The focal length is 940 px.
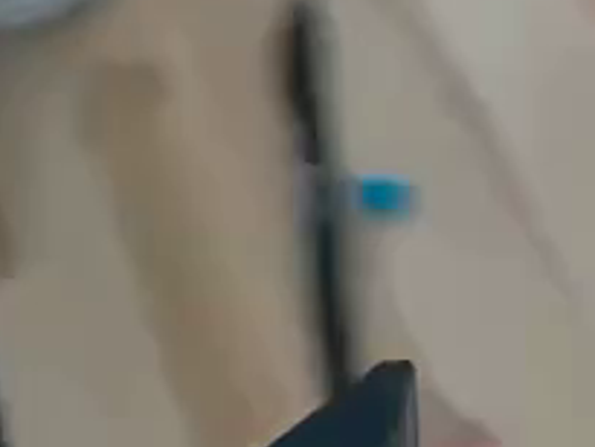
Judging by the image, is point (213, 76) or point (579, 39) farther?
point (213, 76)

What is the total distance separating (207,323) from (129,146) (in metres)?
0.072

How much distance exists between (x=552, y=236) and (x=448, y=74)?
0.062 meters

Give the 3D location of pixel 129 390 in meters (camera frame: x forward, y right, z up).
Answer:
(0.313, -0.050, -0.052)

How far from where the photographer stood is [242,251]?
0.305m

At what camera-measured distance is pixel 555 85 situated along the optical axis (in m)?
0.266

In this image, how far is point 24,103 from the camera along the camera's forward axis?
0.368m

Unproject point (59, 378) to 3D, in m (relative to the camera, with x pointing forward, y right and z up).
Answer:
(0.328, -0.073, -0.050)

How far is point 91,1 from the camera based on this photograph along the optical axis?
36.6 centimetres

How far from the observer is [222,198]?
31.5 centimetres

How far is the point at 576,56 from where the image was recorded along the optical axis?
26.5cm

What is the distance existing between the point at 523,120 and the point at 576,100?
0.053 ft

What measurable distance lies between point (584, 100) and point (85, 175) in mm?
173

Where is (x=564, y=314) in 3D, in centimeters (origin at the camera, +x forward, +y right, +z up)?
(24.8, 7.2, -2.5)

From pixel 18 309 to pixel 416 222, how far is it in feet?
0.473

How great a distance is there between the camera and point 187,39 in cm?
33.9

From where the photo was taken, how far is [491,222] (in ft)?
0.872

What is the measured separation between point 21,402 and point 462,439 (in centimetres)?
15.3

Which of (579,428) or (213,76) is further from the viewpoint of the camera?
(213,76)

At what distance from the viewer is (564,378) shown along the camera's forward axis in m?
0.244
